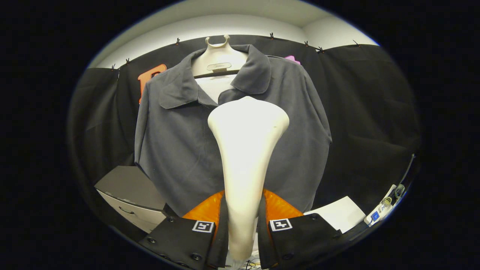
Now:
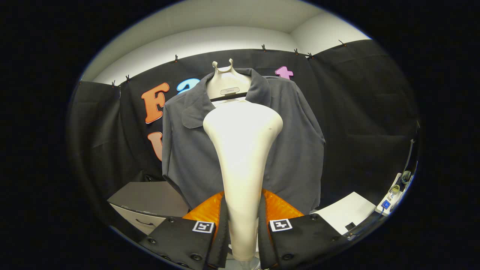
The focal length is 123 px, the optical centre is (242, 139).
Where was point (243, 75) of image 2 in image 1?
[239, 52]
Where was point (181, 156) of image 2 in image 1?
[155, 142]
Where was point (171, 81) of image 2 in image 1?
[169, 62]
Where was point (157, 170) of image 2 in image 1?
hidden
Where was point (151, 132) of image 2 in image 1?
hidden
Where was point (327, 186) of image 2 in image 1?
[322, 187]
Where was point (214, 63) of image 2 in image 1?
[207, 38]
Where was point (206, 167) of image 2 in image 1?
[181, 157]
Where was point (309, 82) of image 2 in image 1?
[316, 75]
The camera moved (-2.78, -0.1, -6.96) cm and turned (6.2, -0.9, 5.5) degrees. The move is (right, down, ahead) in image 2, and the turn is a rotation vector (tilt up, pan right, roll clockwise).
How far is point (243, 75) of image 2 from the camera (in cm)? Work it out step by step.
Match in image 1: (239, 52)
Lens distortion: too large to triangulate
Estimated depth ≈ 33.0 cm
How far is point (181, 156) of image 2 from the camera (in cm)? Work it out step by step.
Match in image 1: (155, 142)
Lens distortion: too large to triangulate
Estimated depth ≈ 29.8 cm
